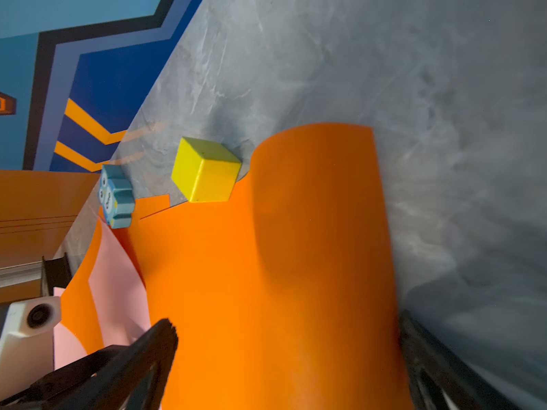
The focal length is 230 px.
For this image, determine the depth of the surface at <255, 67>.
5.8 in
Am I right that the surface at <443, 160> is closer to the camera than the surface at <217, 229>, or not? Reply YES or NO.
YES
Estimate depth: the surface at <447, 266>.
3.4 in
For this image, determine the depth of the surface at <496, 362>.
3.1 in
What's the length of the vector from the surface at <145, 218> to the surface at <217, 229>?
5.4 in
